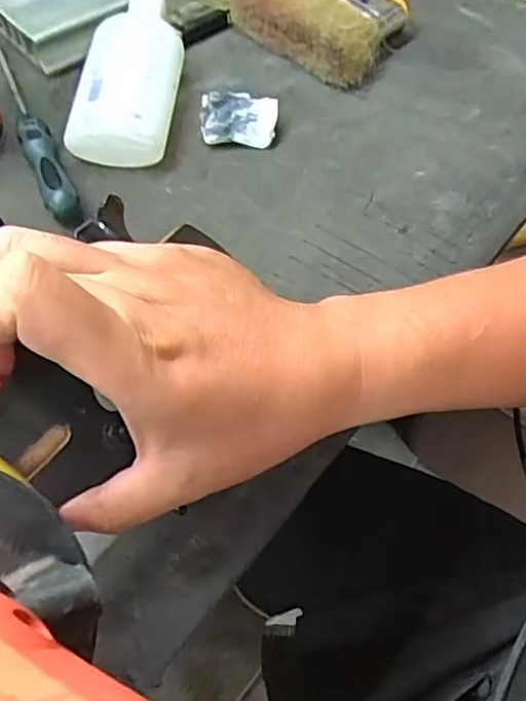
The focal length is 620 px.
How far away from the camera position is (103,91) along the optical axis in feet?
1.455

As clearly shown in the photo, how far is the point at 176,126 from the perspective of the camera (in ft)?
1.536

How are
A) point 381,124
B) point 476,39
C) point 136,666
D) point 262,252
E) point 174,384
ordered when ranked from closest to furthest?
point 174,384 → point 136,666 → point 262,252 → point 381,124 → point 476,39

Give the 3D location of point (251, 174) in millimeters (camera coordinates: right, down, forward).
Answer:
(-6, -115, 440)

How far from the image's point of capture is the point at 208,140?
45.4 cm

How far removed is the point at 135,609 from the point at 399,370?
16.4 cm

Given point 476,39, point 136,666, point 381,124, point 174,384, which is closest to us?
point 174,384

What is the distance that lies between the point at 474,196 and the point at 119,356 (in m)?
0.295

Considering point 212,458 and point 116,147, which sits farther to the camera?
point 116,147

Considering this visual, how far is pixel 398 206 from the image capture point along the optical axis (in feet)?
1.375

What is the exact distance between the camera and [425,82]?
0.496m

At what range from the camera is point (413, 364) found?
0.923 feet

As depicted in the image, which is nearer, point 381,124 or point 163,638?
point 163,638

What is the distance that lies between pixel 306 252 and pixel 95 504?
21.5 centimetres

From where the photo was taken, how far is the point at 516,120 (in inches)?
18.31

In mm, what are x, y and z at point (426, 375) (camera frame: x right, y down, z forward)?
(78, 12, 286)

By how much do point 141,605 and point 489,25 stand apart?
509 mm

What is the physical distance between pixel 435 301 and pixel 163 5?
0.339 meters

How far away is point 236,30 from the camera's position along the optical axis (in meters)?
0.528

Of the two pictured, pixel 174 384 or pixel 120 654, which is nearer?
pixel 174 384

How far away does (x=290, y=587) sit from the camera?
480 millimetres

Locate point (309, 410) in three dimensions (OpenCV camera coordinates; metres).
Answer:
(0.020, 0.026, 0.262)
